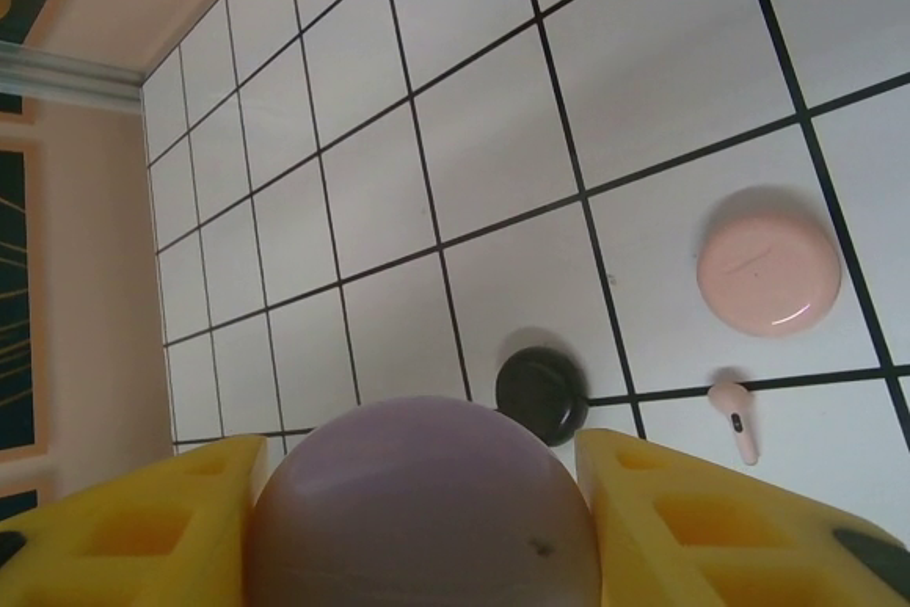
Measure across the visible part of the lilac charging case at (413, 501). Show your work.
True span ≈ 4.2 cm
Endpoints: (261, 501), (582, 501)
Span in the image = 582 − 261 = 321 px
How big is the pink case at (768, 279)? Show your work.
True span ≈ 4.7 cm
Endpoints: (768, 212), (768, 336)
Span in the image = 336 − 212 = 124 px
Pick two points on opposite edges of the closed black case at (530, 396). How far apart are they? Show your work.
True span ≈ 4.7 cm
Endpoints: (496, 396), (589, 396)
Span in the image = 589 − 496 = 93 px
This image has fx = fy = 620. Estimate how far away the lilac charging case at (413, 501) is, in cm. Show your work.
Depth = focal length × true span / span in the image = 620 × 4.2 / 321 = 8.1 cm
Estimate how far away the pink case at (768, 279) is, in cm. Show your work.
Depth = focal length × true span / span in the image = 620 × 4.7 / 124 = 23.5 cm
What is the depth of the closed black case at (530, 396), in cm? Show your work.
Depth = focal length × true span / span in the image = 620 × 4.7 / 93 = 31.3 cm
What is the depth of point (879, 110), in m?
0.22
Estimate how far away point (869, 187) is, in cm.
22.6
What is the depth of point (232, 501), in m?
0.07
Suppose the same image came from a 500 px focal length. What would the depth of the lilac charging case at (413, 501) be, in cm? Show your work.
Depth = focal length × true span / span in the image = 500 × 4.2 / 321 = 6.5 cm
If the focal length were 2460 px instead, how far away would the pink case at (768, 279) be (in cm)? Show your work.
Depth = focal length × true span / span in the image = 2460 × 4.7 / 124 = 93.2 cm
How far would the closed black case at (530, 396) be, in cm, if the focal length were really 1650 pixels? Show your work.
Depth = focal length × true span / span in the image = 1650 × 4.7 / 93 = 83.4 cm
